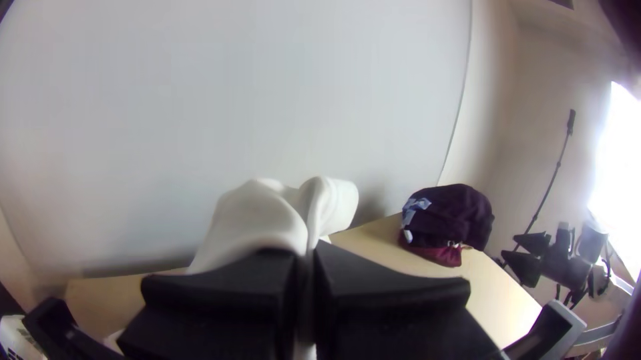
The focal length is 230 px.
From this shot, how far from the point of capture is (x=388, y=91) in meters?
0.637

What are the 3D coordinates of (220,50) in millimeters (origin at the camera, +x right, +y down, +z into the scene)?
(-172, -277, 395)

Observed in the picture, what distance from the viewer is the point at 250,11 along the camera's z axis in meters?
0.376

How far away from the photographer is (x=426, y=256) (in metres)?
0.567

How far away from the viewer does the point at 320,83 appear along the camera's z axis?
1.749 feet

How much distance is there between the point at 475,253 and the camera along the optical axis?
1.885ft

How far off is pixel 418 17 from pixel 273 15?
0.504 m

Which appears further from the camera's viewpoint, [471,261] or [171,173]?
[471,261]

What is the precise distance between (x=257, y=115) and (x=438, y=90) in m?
0.701

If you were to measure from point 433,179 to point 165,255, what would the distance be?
3.711 feet

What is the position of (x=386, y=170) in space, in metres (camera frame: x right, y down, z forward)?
(0.299, -0.052, 0.799)

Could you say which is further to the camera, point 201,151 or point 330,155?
point 330,155

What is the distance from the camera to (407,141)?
2.553ft

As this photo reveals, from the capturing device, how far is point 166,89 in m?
0.382

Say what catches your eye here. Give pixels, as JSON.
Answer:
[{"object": "white cloth", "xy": [258, 217]}]

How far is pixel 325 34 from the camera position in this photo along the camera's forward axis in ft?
1.548

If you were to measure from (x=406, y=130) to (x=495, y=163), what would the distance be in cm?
133.7

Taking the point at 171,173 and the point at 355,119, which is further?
the point at 355,119
